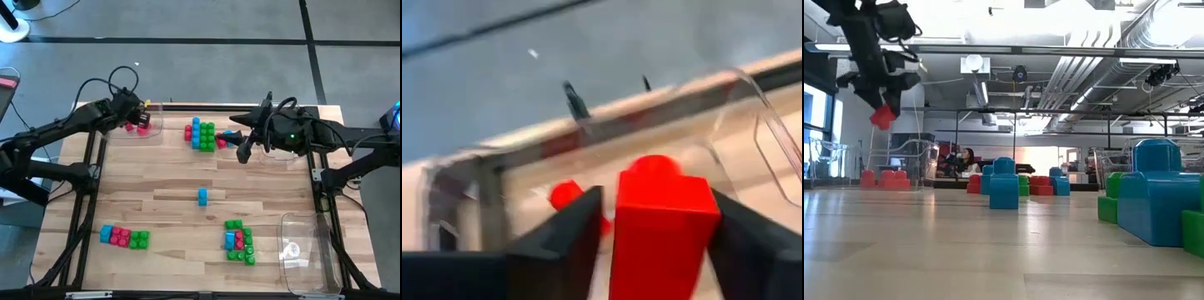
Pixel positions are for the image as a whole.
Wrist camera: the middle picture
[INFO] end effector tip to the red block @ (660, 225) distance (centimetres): 3
